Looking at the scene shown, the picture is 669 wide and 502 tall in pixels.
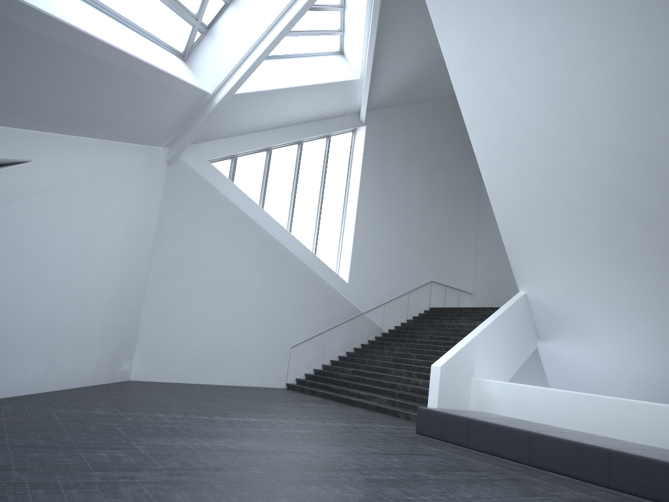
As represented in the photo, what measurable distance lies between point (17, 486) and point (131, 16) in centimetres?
876

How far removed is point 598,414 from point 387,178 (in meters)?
13.0

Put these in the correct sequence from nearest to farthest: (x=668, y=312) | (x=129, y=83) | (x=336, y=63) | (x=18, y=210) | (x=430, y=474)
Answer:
(x=430, y=474) → (x=18, y=210) → (x=129, y=83) → (x=668, y=312) → (x=336, y=63)

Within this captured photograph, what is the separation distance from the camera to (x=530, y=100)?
1194cm

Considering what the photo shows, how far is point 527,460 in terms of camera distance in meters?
7.64

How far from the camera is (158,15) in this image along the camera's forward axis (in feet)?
36.9

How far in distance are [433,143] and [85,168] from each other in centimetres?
1670

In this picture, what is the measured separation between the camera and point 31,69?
7739 millimetres

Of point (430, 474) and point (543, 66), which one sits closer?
point (430, 474)

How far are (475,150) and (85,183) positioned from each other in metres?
9.06

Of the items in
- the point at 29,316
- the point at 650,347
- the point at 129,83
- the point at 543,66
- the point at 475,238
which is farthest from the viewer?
the point at 475,238

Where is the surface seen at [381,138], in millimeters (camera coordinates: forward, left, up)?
(21941, -1769, 4268)

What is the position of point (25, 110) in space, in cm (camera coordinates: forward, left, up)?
(853, 455, 206)

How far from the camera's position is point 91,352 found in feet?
38.9

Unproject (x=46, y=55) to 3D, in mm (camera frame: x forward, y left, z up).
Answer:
(7700, 3834, 2592)

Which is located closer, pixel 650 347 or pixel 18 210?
pixel 18 210

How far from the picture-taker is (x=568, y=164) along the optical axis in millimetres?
12326

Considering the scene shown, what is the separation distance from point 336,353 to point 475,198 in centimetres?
1149

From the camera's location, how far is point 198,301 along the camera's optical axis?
51.8ft

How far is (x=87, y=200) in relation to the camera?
1086 cm

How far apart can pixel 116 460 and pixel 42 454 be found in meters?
0.68

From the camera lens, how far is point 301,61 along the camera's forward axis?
668 inches

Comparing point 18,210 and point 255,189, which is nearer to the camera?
point 18,210
